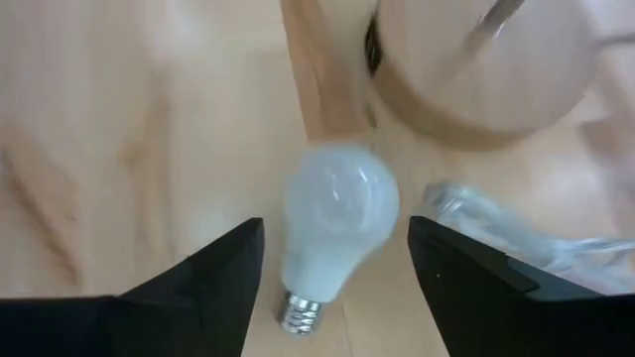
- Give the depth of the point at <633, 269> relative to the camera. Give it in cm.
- 19.0 cm
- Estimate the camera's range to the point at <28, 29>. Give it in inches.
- 8.0 in
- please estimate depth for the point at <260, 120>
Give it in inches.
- 7.9 in
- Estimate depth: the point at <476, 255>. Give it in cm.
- 7.7 cm
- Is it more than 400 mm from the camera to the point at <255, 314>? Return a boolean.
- False
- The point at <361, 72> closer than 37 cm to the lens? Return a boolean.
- True
